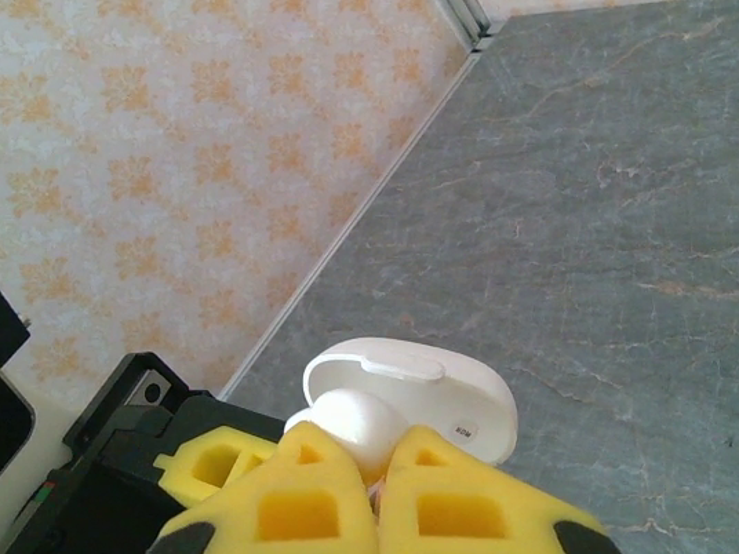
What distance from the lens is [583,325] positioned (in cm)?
41.5

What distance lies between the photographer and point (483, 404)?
4.13 inches

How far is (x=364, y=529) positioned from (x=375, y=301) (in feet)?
1.694

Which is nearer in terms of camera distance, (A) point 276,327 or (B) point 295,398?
(B) point 295,398

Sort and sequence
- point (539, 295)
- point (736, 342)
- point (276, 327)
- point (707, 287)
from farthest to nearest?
point (276, 327) > point (539, 295) > point (707, 287) > point (736, 342)

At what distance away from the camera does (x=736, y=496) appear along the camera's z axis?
0.303 meters

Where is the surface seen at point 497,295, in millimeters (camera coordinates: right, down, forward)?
(114, 17, 482)

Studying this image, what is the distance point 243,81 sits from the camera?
64.0 cm

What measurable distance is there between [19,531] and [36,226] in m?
0.516

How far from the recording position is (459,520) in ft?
0.239

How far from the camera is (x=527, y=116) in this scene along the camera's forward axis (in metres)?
0.586

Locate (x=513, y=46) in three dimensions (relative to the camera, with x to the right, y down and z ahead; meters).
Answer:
(0.185, -0.296, 0.676)

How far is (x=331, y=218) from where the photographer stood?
0.764 meters

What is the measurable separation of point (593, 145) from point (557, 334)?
0.200 m

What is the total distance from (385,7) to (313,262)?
0.361 metres

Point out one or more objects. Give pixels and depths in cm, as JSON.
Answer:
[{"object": "lid", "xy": [417, 382], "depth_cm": 10.5}]

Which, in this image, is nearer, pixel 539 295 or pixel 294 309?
pixel 539 295

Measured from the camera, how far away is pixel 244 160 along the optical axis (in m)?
0.670
